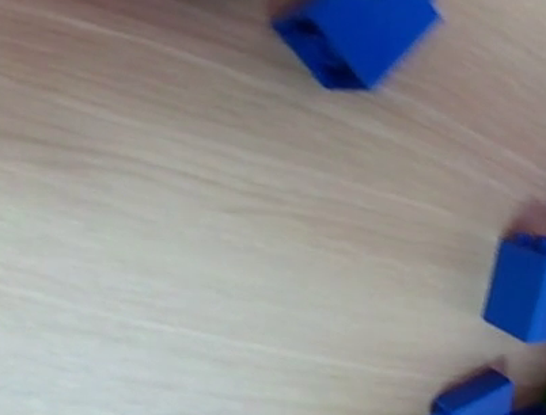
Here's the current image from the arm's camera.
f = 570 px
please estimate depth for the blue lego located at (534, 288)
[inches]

8.7 inches

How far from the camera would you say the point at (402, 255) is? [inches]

8.8 inches

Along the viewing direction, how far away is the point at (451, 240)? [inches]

9.1 inches

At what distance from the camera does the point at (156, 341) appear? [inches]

7.5 inches

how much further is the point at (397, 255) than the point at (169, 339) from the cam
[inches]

1.2 inches

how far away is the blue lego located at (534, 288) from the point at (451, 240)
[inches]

1.7 inches

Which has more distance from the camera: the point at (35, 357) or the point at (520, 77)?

the point at (520, 77)

